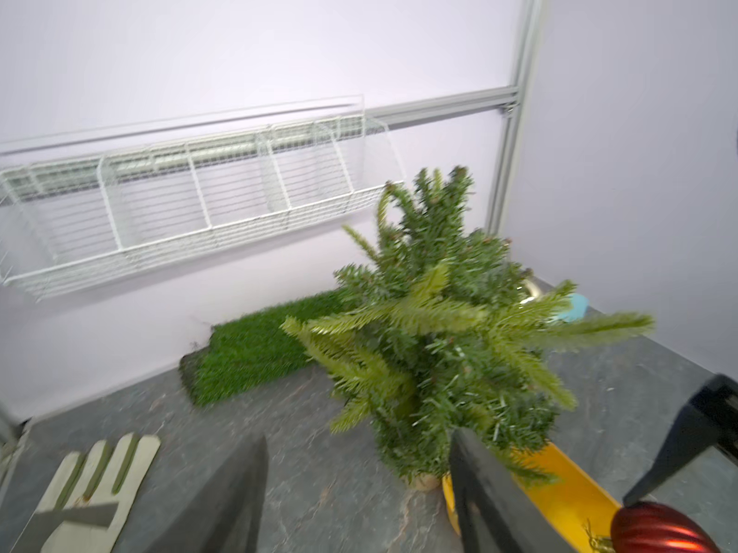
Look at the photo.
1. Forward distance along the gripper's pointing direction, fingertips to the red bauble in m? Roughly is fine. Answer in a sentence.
For the fingertips to be even with the red bauble, the arm must advance 0.04 m.
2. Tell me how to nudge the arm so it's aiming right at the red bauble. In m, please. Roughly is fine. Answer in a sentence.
Depth aside, aligning with the red bauble needs a move of 0.18 m to the right and 0.13 m down.
